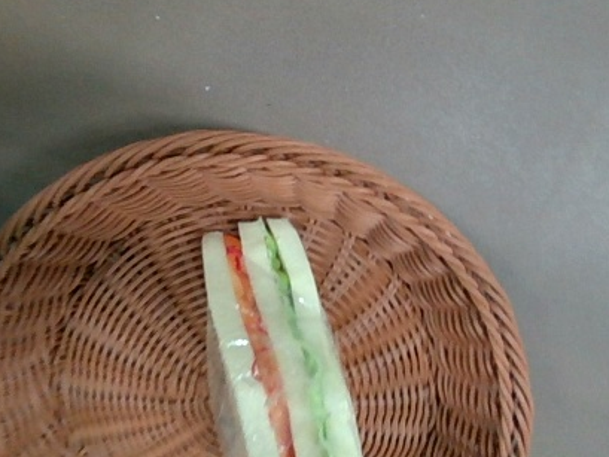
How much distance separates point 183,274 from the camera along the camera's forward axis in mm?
312

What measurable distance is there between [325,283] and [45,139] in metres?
0.167

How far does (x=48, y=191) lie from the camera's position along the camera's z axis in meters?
0.262

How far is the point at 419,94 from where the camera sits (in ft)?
0.997

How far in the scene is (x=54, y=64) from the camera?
30.1cm

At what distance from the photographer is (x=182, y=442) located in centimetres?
33.0

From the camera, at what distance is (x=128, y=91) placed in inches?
11.96

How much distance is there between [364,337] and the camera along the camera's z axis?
1.023ft

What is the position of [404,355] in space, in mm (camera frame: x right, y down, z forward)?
(55, 70, 316)

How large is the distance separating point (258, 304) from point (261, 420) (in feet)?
0.178

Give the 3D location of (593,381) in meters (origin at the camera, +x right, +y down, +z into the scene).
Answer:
(0.170, 0.090, 0.334)

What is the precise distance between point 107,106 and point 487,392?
0.246 m

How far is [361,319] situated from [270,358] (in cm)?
8.0

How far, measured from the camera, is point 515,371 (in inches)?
10.90

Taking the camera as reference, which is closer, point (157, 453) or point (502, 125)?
point (502, 125)

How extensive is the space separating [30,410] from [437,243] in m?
0.238

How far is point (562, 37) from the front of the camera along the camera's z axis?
29.9cm

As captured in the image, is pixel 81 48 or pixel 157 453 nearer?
pixel 81 48

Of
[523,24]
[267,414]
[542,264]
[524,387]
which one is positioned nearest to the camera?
[267,414]

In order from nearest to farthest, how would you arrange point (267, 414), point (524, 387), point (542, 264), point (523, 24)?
point (267, 414), point (524, 387), point (523, 24), point (542, 264)

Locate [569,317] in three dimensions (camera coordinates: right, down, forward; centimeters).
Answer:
(15.2, 5.1, 32.7)

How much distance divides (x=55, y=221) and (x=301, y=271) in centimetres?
11.5

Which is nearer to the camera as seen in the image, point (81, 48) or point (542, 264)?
point (81, 48)
